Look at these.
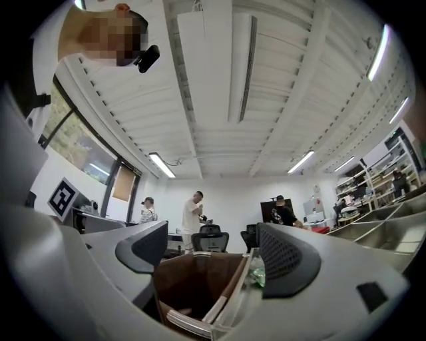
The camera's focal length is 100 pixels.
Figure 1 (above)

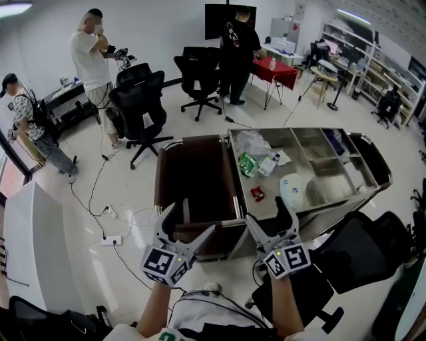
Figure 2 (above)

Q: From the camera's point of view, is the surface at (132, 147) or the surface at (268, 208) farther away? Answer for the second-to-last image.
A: The surface at (268, 208).
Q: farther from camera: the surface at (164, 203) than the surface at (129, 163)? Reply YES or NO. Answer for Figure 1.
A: YES.
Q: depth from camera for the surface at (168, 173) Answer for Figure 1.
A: 2.73 m.
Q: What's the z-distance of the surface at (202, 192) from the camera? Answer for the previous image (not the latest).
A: 3.54 m.
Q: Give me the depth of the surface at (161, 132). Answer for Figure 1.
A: 1.98 m.
